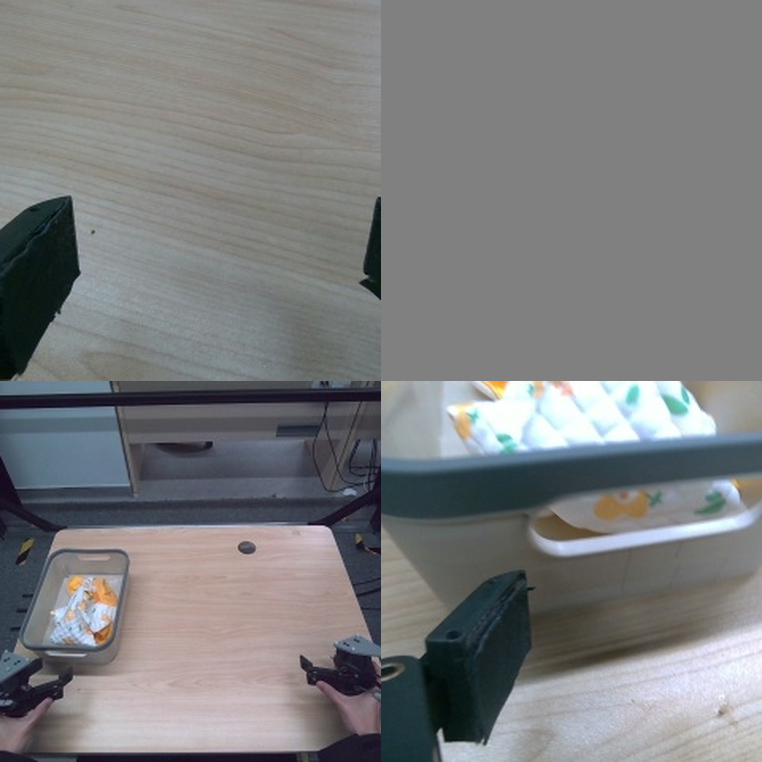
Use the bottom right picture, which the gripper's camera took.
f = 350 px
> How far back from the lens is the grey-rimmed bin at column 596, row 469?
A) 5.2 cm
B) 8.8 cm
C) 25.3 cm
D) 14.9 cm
B
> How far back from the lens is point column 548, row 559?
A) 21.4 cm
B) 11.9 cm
B
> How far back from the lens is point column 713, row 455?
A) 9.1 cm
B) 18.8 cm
A
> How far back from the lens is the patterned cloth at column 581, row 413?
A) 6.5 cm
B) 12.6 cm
B
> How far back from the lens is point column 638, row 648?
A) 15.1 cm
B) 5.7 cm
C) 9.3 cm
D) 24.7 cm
A
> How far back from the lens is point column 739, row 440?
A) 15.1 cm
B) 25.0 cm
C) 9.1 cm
C
